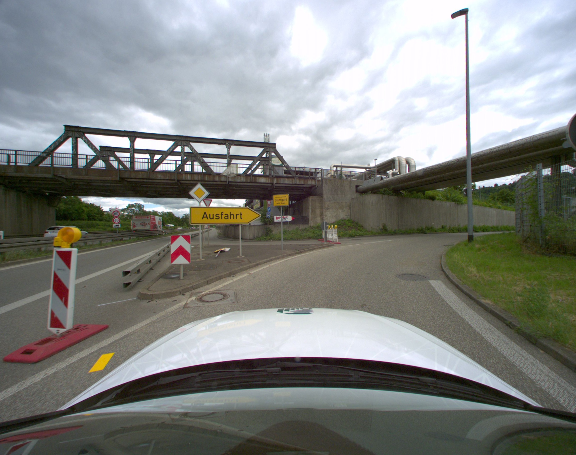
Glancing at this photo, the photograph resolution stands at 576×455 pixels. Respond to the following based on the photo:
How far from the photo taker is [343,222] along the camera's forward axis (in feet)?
81.3

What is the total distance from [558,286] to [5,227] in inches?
1399

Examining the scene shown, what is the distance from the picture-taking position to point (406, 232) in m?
22.2

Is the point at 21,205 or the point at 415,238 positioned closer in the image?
the point at 415,238

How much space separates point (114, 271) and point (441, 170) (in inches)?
824

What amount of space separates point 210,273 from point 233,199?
25880 millimetres

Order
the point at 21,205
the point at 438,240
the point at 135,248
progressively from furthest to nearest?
the point at 21,205
the point at 135,248
the point at 438,240

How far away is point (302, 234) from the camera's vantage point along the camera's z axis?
70.5 ft

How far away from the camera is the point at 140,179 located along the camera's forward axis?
21505 mm

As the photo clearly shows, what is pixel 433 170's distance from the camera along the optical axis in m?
17.3

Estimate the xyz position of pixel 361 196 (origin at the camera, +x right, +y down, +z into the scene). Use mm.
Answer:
(7796, -3278, 24300)

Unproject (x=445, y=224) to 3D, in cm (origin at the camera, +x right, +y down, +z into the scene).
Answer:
(1856, -17, 2610)

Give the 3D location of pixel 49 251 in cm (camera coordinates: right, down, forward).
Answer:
(-1265, 132, 1124)

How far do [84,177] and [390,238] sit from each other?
29.1 m

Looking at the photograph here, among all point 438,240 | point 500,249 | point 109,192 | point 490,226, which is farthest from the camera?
point 490,226

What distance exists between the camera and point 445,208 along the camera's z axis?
26273 millimetres

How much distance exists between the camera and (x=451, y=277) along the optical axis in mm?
5693

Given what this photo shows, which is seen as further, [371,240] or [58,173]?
[58,173]

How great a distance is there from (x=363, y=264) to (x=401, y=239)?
31.3ft

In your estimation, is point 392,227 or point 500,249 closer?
point 500,249

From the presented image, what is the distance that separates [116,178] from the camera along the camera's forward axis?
20.3m

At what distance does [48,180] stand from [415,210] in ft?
124

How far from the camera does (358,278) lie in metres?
6.14
